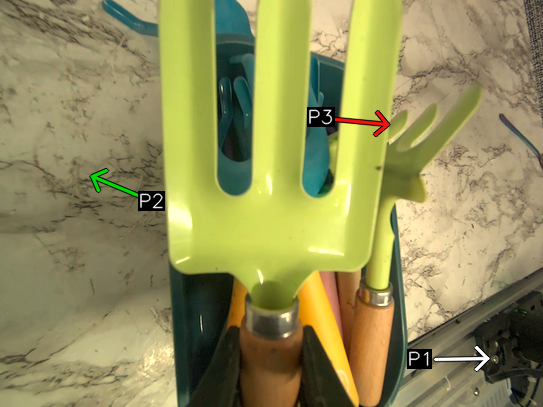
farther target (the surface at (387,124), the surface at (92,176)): the surface at (92,176)
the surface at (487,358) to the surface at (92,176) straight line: 493 mm
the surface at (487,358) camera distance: 311 mm
